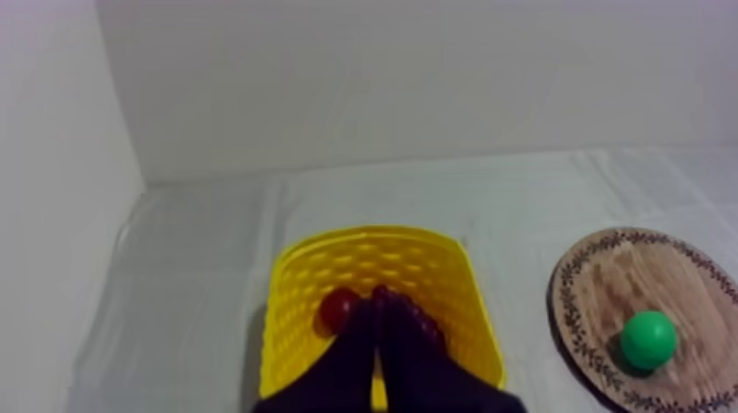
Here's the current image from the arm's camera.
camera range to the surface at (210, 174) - 72 centimetres
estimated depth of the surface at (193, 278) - 54 centimetres
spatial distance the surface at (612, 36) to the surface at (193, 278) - 79 centimetres
